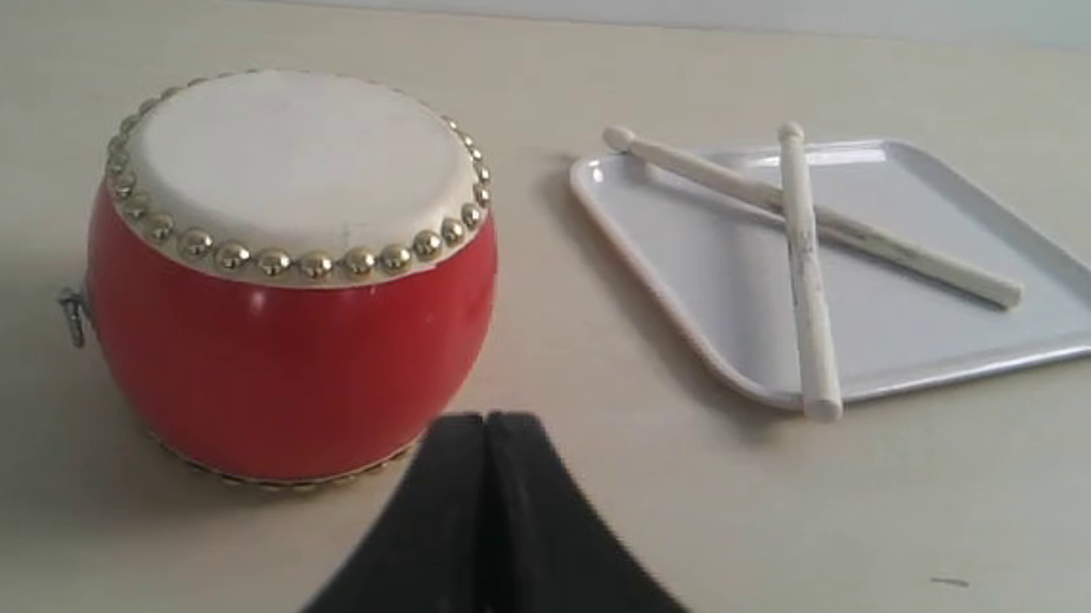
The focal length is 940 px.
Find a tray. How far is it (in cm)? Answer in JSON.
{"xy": [998, 332], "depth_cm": 45.9}
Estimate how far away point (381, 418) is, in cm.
30.2
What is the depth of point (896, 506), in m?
0.361
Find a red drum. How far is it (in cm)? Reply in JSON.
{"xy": [291, 284], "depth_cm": 26.7}
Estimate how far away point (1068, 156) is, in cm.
64.4
